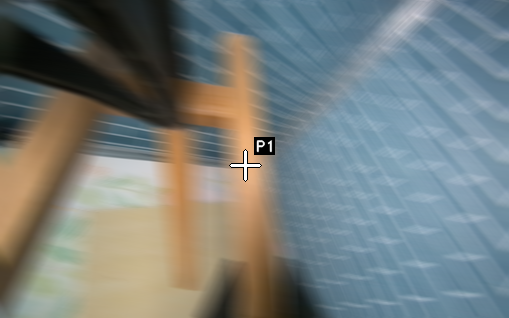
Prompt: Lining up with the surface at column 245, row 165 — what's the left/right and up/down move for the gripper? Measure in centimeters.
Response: Left: 0.6 cm / up: 4.9 cm

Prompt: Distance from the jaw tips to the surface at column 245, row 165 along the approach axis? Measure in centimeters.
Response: Approximately 1.4 cm

